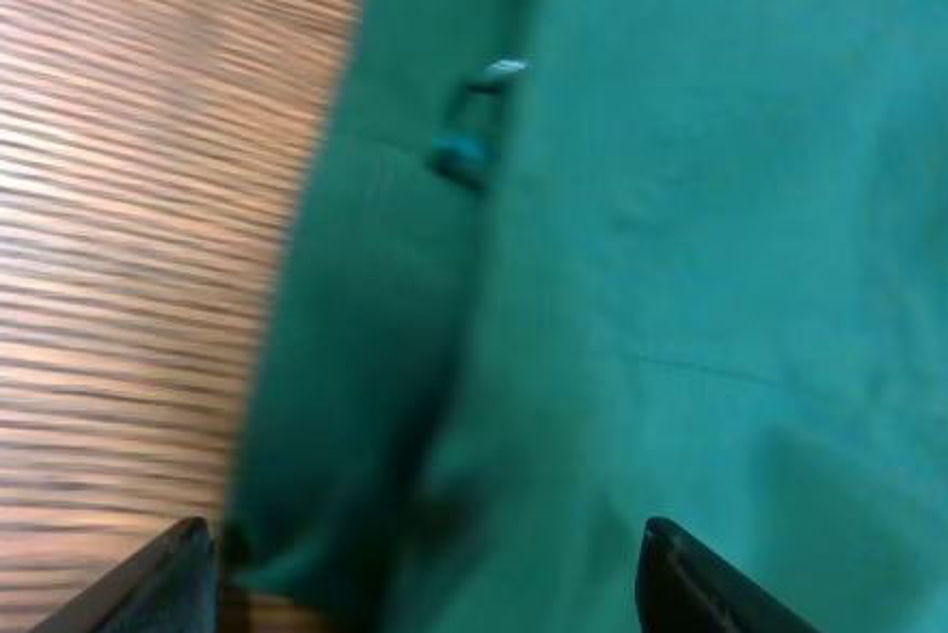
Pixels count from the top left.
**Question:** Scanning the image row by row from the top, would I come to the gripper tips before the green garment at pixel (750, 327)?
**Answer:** no

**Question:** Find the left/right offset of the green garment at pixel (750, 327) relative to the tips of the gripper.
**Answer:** right by 74 millimetres

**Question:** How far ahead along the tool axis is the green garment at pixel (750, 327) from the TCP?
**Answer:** 72 millimetres

